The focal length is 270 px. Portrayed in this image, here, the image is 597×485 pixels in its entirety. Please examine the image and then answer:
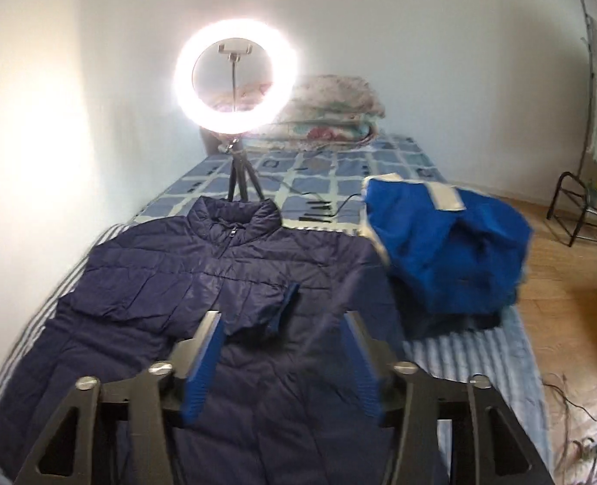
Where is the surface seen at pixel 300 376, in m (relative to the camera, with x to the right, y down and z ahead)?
(0.004, 0.146, 0.265)

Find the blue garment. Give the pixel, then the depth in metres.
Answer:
(449, 254), 0.342 metres

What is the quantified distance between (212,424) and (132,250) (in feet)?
1.372

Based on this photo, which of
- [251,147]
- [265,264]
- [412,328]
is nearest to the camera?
[412,328]

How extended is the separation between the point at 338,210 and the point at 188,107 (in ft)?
1.424

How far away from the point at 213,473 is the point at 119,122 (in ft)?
2.768

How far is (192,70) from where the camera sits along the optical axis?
449 mm

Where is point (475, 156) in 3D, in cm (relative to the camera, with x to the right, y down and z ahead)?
(111.0, -53.6, 134.1)

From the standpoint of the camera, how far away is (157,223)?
0.575 m

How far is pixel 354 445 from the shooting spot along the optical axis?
0.696ft

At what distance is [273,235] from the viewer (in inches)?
20.40

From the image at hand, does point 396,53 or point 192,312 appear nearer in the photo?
point 192,312

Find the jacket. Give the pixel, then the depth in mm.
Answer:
(185, 289), 422 mm

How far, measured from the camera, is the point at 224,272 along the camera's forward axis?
1.493 ft

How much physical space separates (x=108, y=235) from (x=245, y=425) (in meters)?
0.629

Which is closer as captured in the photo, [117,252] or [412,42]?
[117,252]

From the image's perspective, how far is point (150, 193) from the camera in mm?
797

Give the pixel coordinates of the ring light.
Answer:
(237, 77)

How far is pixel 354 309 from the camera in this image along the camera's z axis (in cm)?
31.2

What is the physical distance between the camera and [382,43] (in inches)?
43.78
